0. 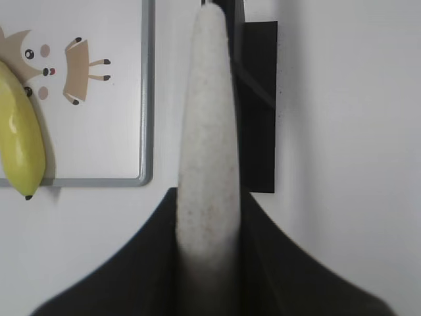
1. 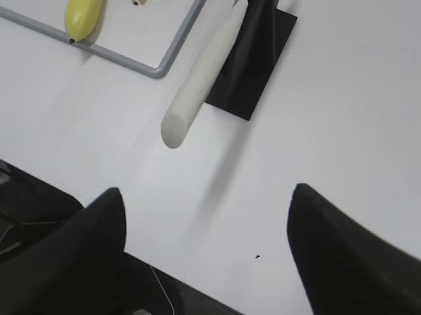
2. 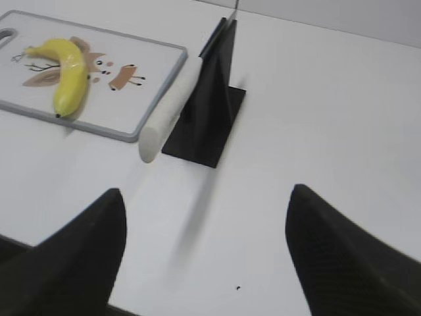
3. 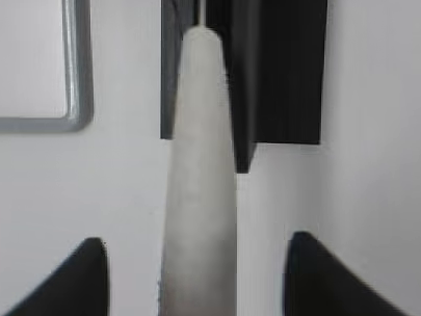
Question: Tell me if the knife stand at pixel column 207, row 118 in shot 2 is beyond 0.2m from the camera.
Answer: yep

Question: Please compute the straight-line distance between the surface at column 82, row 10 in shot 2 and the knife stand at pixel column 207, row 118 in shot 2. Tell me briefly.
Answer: Estimated: 0.392m.

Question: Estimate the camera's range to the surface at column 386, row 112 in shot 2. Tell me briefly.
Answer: About 0.489m.

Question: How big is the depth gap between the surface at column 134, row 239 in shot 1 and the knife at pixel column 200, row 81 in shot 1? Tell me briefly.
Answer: Something like 0.112m.

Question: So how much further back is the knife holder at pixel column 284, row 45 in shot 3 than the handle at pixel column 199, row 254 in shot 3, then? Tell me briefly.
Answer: Around 0.125m, I think.

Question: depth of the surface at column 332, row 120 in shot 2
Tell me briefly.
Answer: Somewhere near 0.475m.

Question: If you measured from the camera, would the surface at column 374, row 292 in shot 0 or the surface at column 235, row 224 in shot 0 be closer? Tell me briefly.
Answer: Should be the surface at column 235, row 224 in shot 0.

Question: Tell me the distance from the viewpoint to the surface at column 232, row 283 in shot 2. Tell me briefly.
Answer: 0.332m from the camera.

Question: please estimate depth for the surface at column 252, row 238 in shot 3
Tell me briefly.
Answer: I'd estimate 0.260m.

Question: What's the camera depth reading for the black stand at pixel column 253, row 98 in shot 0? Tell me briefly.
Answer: It's about 0.247m away.

